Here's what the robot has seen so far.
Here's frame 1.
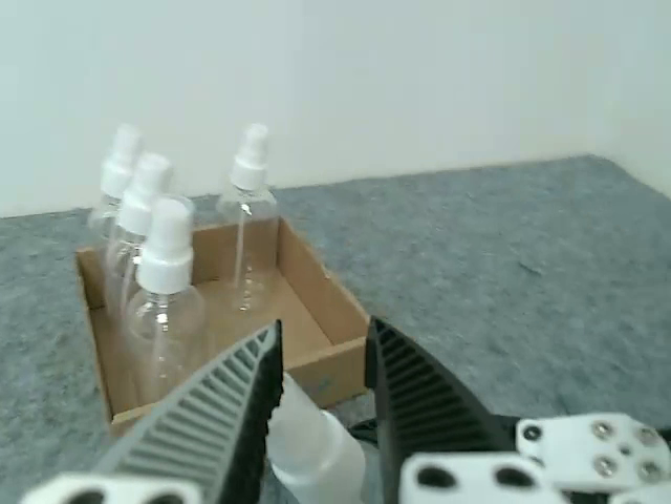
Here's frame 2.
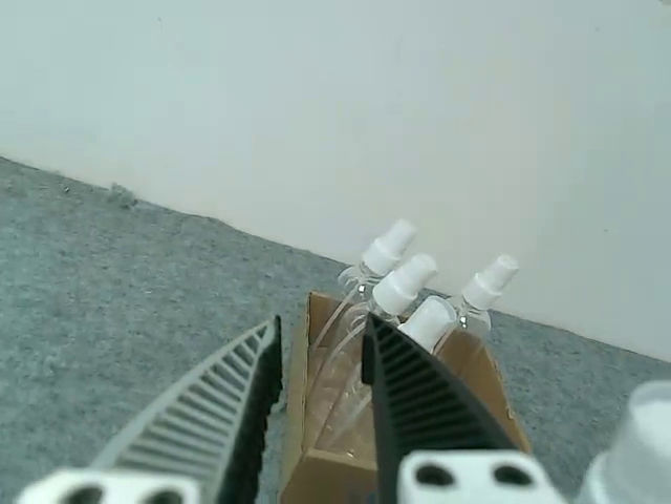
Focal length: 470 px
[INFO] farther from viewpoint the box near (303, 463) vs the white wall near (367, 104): The white wall.
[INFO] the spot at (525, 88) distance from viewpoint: 18.7 inches.
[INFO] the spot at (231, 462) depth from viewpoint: 3.2 inches.
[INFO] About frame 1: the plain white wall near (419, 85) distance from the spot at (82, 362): 18.6 inches.
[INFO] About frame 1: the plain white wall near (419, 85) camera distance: 23.0 inches.
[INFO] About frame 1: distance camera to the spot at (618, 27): 26.2 inches.
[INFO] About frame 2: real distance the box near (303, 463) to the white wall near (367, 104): 14.2 inches.
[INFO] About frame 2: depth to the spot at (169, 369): 13.9 inches.
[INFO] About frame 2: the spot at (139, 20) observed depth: 18.6 inches.
